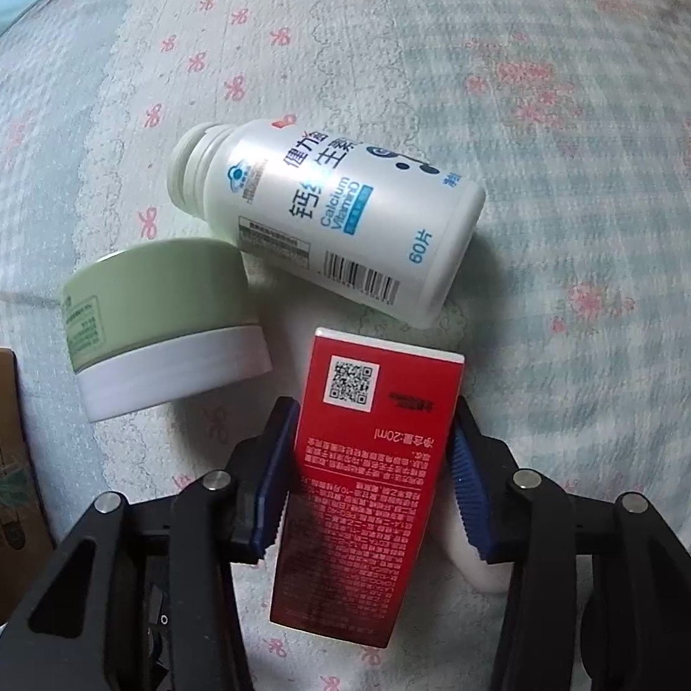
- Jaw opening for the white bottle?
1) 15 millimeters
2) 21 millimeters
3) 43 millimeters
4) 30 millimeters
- 3) 43 millimeters
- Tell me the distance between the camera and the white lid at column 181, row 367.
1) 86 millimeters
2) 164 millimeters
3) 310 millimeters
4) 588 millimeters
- 1) 86 millimeters
